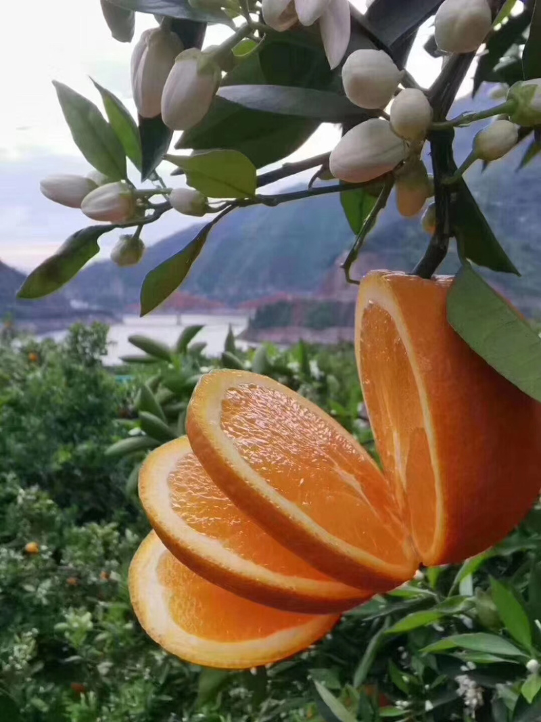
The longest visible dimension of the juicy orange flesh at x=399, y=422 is 69 mm.
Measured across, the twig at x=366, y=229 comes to 2 mm.
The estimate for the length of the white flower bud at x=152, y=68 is 23 mm.
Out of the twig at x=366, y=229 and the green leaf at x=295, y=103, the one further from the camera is the twig.
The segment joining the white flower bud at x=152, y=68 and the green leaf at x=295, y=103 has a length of 43 mm.
